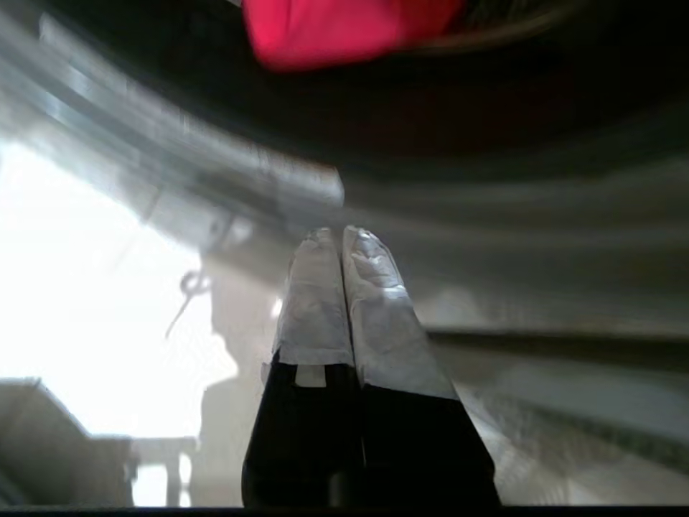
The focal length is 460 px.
**Which one is farther, camera-wise: the spot at (655,207) or the spot at (20,329)?**
the spot at (20,329)

**distance from camera to the spot at (247,288)?**
around 667 millimeters

**Seen from the camera, which is farther off, the pink-red garment at pixel (341,28) or the spot at (33,192)?**
the spot at (33,192)

**What is the distance between the camera and the spot at (186,477)?**
around 608 millimeters

**The spot at (186,477) is how far from the pink-red garment at pixel (341,28)?**
around 587 millimeters

**What's the depth to the spot at (163,246)?**
around 635 millimeters

**Need depth of the spot at (82,189) from the camera.**
around 611 millimeters

